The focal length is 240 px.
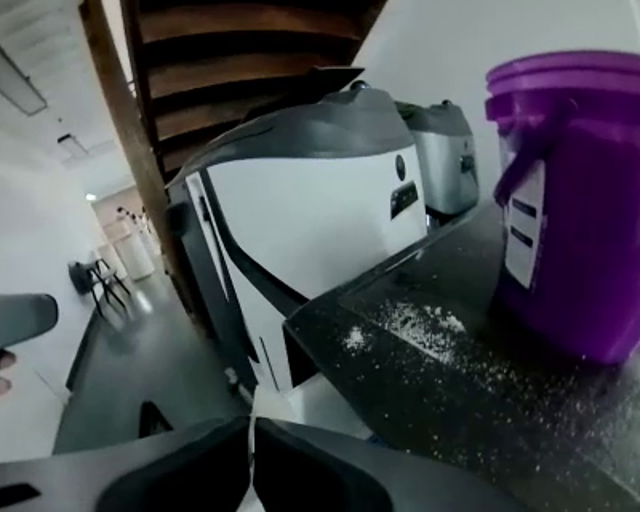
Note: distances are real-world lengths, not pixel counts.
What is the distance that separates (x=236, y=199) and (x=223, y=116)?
1152 millimetres

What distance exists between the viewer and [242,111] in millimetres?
1337

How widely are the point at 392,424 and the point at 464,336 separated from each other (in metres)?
0.085

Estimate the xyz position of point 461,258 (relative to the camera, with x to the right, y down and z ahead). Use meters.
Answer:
(0.154, -0.001, 0.258)

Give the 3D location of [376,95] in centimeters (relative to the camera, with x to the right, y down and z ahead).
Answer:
(12.3, -31.7, 46.1)

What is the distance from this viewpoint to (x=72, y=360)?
4.079ft

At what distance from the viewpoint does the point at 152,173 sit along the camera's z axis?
110.0 cm

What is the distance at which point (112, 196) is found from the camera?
3.597 meters

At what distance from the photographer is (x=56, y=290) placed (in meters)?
1.479

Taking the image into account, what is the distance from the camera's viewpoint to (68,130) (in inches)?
80.12

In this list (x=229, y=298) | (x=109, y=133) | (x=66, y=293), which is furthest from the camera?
(x=109, y=133)

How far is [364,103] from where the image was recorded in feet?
1.390

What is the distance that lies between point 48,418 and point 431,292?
203.4 centimetres

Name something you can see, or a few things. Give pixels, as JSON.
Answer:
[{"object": "bucket", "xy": [599, 205]}]

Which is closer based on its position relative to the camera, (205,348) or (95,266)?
(205,348)

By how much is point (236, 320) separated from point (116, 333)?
82.69 inches

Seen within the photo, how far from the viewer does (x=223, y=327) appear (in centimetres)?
74.0

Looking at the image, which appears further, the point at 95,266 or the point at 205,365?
the point at 95,266
